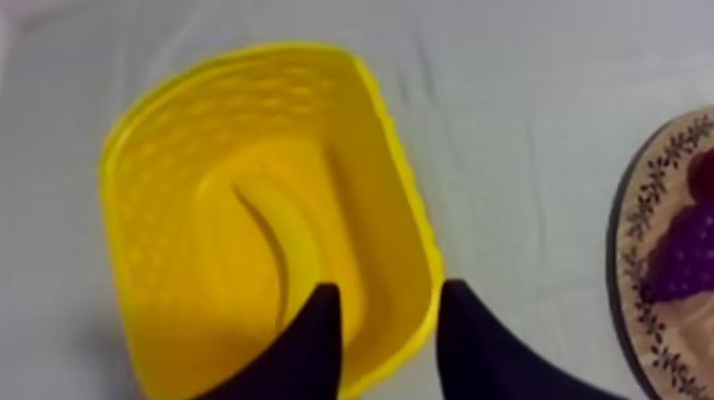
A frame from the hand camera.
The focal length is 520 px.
1. The spot at pixel 472,213 is how far from the camera?
The spot at pixel 472,213 sits about 0.410 metres away.
2. How long would a straight line from the spot at pixel 86,307 to the banana at 284,248 be?
They're about 0.202 metres apart.
3. What's the z-distance of the spot at pixel 371,98 from the camera?
Depth: 0.305 metres.
4. Is the basket at 161,228 less than 0.86 metres from the camera? (Y/N)
Y
5. Less than 0.83 metres between the lens and the banana at 284,248? (Y/N)
Y
6. From this vantage point, how far off is the spot at pixel 646,127?
I'd estimate 0.417 metres.
7. From the camera, how far is the spot at pixel 634,296?
About 0.360 metres from the camera.
